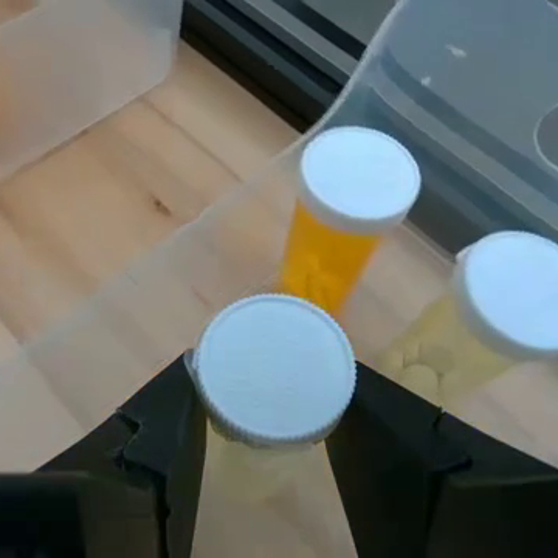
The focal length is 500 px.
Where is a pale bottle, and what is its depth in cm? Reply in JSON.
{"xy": [512, 303], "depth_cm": 9.0}
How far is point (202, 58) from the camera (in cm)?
21.3
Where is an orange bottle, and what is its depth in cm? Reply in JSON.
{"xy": [351, 210], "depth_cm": 10.2}
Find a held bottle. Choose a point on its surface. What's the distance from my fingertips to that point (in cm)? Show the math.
Where the fingertips would meet: at (272, 368), depth ~ 10.9 cm
Held bottle: at (275, 372), depth ~ 8.4 cm
Forward = object depth - fingertip depth = 8.4 - 10.9 = -2.5 cm
Right of the fingertips ~ -0.2 cm
Down from the fingertips ~ -0.3 cm
Distance = sqrt(forward**2 + right**2 + down**2) = sqrt((-2.5)**2 + (-0.2)**2 + (-0.3)**2) = 2.5 cm
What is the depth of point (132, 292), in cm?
16.5
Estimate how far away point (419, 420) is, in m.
0.072
